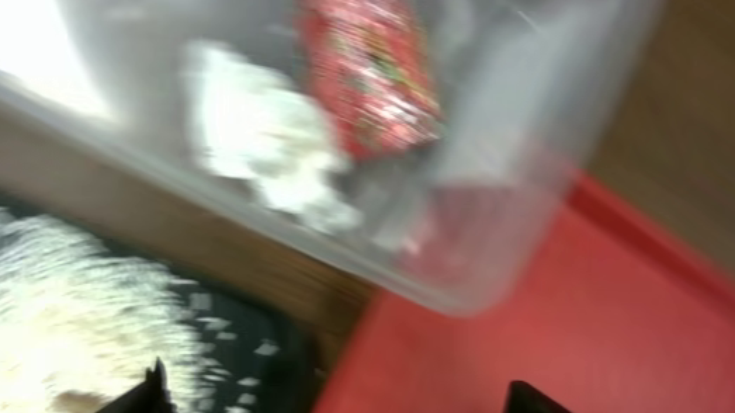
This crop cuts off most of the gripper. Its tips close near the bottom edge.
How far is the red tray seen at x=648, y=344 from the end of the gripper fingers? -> 27.2 cm
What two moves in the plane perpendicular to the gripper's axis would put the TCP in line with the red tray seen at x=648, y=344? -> right by 19.4 cm; down by 11.0 cm
